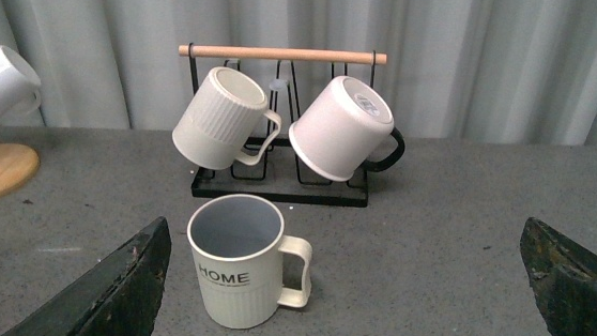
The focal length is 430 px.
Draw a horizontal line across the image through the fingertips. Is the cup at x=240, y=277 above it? No.
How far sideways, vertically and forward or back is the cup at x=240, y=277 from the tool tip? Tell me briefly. 0.059m left, 0.207m down and 0.165m forward in the gripper frame.
